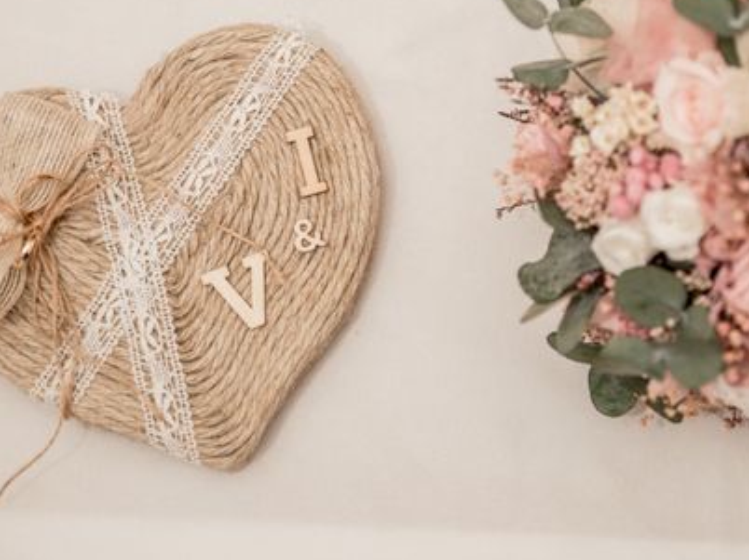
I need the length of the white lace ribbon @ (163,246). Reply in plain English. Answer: In the real world, the longest dimension of the white lace ribbon @ (163,246) is about 0.164 meters.
